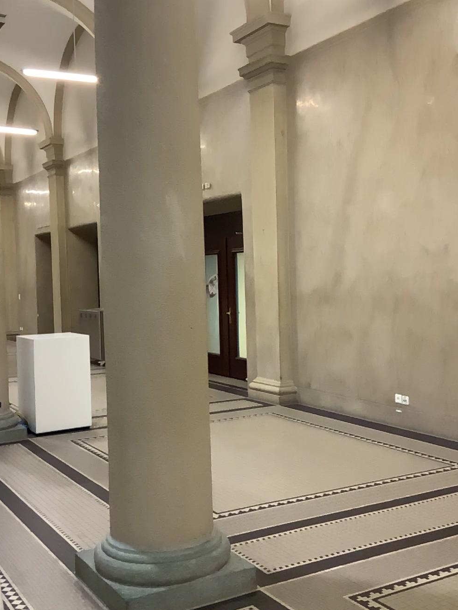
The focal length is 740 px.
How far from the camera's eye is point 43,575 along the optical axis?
401cm

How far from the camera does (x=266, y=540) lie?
4379mm

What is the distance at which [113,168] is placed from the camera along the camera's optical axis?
361 cm

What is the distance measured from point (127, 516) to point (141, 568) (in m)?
0.26

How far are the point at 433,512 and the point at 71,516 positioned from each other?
2.35 meters

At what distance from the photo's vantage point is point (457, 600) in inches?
141

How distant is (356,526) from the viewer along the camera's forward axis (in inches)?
182

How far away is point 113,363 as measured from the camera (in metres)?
3.67

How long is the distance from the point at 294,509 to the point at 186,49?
2.97 meters

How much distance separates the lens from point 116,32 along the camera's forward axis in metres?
3.56

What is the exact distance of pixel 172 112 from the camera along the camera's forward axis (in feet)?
12.0

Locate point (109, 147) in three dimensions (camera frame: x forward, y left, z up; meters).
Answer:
(3.61, 0.58, 0.77)

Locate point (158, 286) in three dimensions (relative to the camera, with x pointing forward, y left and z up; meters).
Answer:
(3.64, 0.35, 0.09)

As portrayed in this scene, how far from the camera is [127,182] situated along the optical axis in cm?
360

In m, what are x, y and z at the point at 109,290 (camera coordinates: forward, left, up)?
(3.64, 0.59, 0.07)
